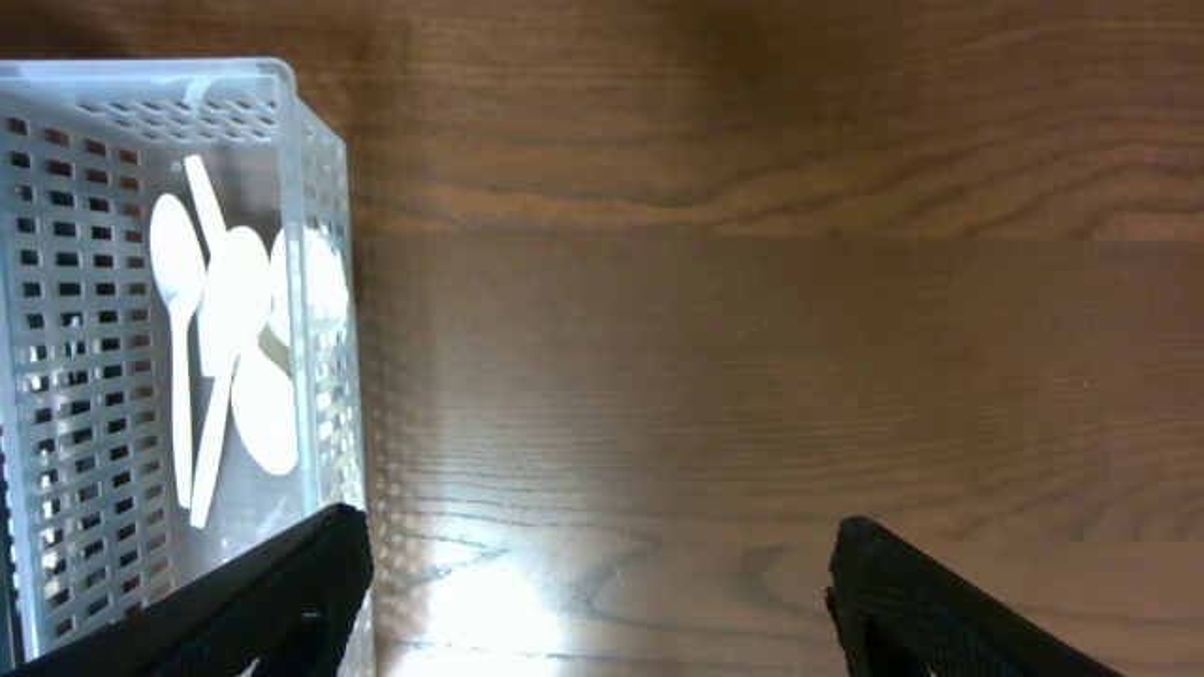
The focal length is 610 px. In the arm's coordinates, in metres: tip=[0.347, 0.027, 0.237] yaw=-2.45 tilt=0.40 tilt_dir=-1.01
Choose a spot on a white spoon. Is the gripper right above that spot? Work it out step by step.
White spoon: pixel (177, 262)
Spot straight below the gripper: (572, 383)
Gap right in the picture ≈ -0.207 m
Gap up in the picture ≈ 0.064 m
Picture right, in the arm's axes = (cos(yaw), sin(yaw)) = (cos(-2.45), sin(-2.45)) = (-0.770, -0.638)
Picture up, in the arm's axes = (-sin(yaw), cos(yaw)) = (0.638, -0.770)
Move = gap right × picture right + gap up × picture up = -0.207 × (-0.770, -0.638) + 0.064 × (0.638, -0.770) = (0.200, 0.083) m
New position = tip + move = (0.347, 0.027) + (0.200, 0.083) = (0.547, 0.110) m
Distance to move = √(0.200² + 0.083²) = 0.217 m
Lined up (within 0.02 m)? 0.217 ≥ 0.02, so no
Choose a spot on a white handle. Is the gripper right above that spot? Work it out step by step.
White handle: pixel (219, 401)
Spot straight below the gripper: (572, 383)
Gap right in the picture ≈ -0.190 m
Gap up in the picture ≈ -0.010 m
Picture right, in the arm's axes = (cos(yaw), sin(yaw)) = (cos(-2.45), sin(-2.45)) = (-0.770, -0.638)
Picture up, in the arm's axes = (-sin(yaw), cos(yaw)) = (0.638, -0.770)
Move = gap right × picture right + gap up × picture up = -0.190 × (-0.770, -0.638) + (-0.010) × (0.638, -0.770) = (0.140, 0.129) m
New position = tip + move = (0.347, 0.027) + (0.140, 0.129) = (0.487, 0.156) m
Distance to move = √(0.140² + 0.129²) = 0.190 m
Lined up (within 0.02 m)? 0.190 ≥ 0.02, so no
